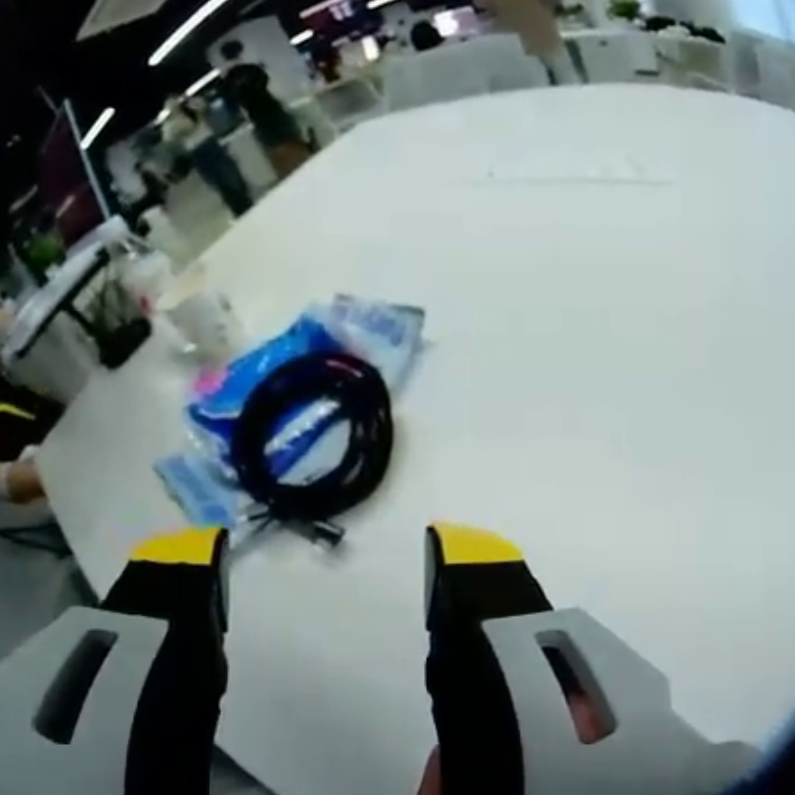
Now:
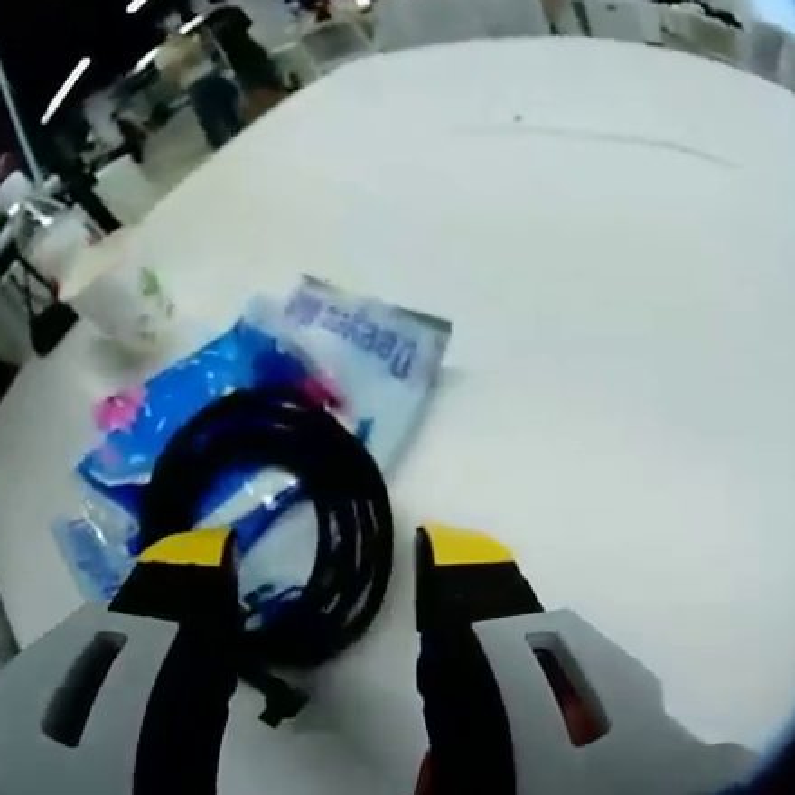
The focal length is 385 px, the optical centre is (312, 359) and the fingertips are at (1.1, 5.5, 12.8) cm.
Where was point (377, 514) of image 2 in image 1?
[385, 415]
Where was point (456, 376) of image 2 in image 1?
[433, 345]
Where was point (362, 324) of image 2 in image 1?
[373, 317]
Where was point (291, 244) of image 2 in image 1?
[326, 270]
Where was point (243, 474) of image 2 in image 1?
[301, 406]
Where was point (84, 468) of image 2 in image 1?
[192, 409]
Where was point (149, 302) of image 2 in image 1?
[225, 315]
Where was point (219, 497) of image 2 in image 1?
[283, 424]
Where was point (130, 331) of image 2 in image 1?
[211, 336]
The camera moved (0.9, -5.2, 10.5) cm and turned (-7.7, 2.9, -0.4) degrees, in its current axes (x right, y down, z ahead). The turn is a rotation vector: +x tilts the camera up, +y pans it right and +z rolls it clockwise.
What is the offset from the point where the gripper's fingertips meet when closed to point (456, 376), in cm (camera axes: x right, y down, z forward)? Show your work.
In image 1: (433, 345)
Lens distortion: small
Corrected for the turn = (433, 345) rotated by (7.7, -2.9, 0.4) degrees = (414, 294)
Parallax in y = 294 - 376 = -82 px
Pixels from centre = 294 - 359 = -65 px
Depth = (focal length · move down - pixels from centre · move ahead) / parallax = (385 · (-5.2) - (-65) · 10.5) / (-82) = (-2002 - (-682.5)) / (-82) = -1319.5 / (-82) = 16.1 cm
Right of the camera ≈ 6.3 cm
Down from the camera ≈ 0.8 cm
From the fingertips = (right, down, depth) - fingertips = (6.3, 0.8, 16.1) - (1.1, 5.5, 12.8) = (5.2, -4.7, 3.3) cm
Is that point where the fingertips would close? no
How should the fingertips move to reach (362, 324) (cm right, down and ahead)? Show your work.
In image 1: (373, 317)
Lens distortion: small
Corrected for the turn = (373, 317) rotated by (7.7, -2.9, 0.4) degrees = (355, 264)
Parallax in y = 264 - 324 = -60 px
Pixels from centre = 264 - 359 = -95 px
Depth = (focal length · move down - pixels from centre · move ahead) / parallax = (385 · (-5.2) - (-95) · 10.5) / (-60) = (-2002 - (-997.5)) / (-60) = -1004.5 / (-60) = 16.7 cm
Right of the camera = (x - centre x) · depth / focal length = (362 - 312) · 16.7 / 385 = 2.2 cm
Down from the camera = (y - centre y) · depth / focal length = (324 - 359) · 16.7 / 385 = -1.5 cm
From the fingertips = (right, down, depth) - fingertips = (2.2, -1.5, 16.7) - (1.1, 5.5, 12.8) = (1.1, -7.0, 3.9) cm
Is that point where the fingertips would close? no
